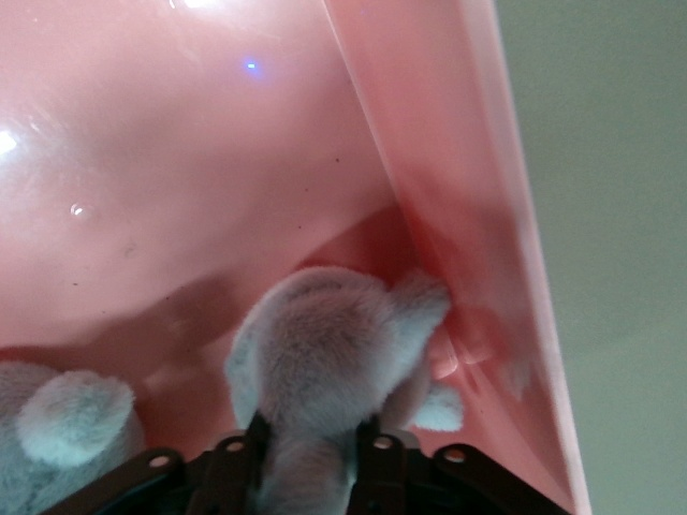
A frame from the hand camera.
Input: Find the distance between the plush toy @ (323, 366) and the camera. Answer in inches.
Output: Estimated at 5 inches.
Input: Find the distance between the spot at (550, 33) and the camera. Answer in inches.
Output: Estimated at 6 inches.
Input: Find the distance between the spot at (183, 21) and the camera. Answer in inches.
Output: Estimated at 5 inches.
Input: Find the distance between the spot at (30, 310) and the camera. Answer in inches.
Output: Estimated at 7 inches.
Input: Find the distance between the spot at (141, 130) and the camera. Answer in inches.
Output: Estimated at 6 inches.
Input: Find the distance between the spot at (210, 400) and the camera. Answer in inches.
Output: Estimated at 8 inches.
